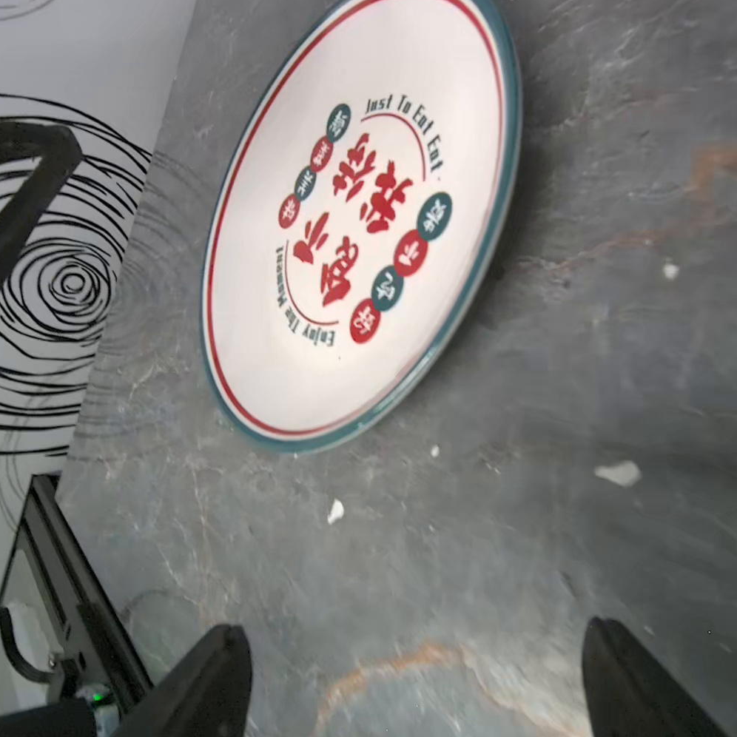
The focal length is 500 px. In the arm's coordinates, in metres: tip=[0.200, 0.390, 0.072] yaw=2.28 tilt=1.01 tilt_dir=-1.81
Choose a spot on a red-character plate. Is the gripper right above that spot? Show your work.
Red-character plate: pixel (358, 218)
Going straight down, the gripper lands at: (569, 610)
Offset right in the image ≈ -0.083 m
Offset up in the image ≈ 0.145 m
Image right, in the arm's axes = (cos(yaw), sin(yaw)) = (cos(2.28), sin(2.28)) = (-0.651, 0.759)
Image up, in the arm's axes = (-sin(yaw), cos(yaw)) = (-0.759, -0.651)
Move = offset right · image right + offset up · image up = -0.083 · (-0.651, 0.759) + 0.145 · (-0.759, -0.651) = (-0.056, -0.157) m
Goal = tip + move = (0.200, 0.390) + (-0.056, -0.157) = (0.144, 0.233) m
Distance to move = √((-0.056)² + (-0.157)²) = 0.167 m
Lined up (within 0.02 m)? 0.167 ≥ 0.02, so no
